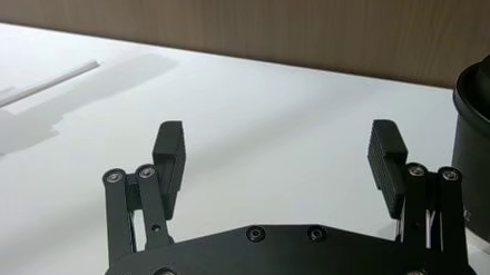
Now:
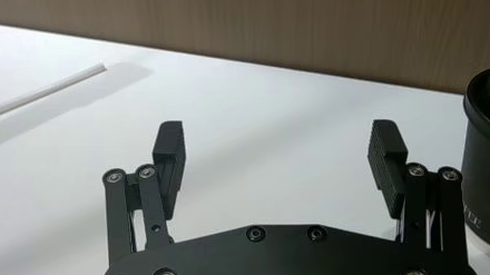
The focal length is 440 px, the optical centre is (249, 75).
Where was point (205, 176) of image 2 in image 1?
[198, 171]
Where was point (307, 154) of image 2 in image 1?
[300, 148]
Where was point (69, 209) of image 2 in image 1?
[62, 205]
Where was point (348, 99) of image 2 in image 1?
[341, 94]
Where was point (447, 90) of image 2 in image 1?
[438, 85]
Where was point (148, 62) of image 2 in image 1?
[142, 59]
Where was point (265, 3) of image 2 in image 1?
out of view
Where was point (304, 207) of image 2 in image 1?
[297, 201]
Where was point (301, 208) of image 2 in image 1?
[293, 203]
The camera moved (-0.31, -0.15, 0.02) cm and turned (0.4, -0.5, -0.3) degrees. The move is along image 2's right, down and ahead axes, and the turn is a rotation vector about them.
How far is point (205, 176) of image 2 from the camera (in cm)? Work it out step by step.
Match in image 1: (198, 171)
Lens distortion: small
Corrected for the turn = (198, 171) rotated by (-0.4, 0.5, 0.3) degrees = (201, 174)
Disparity in x = 201 − 205 = -4 px, too small to triangulate
Estimated depth ≈ 33.4 cm
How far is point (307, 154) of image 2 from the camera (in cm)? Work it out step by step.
Match in image 1: (300, 148)
Lens distortion: small
Corrected for the turn = (300, 148) rotated by (-0.4, 0.5, 0.3) degrees = (304, 152)
Disparity in x = 304 − 307 = -3 px, too small to triangulate
Estimated depth ≈ 35.4 cm
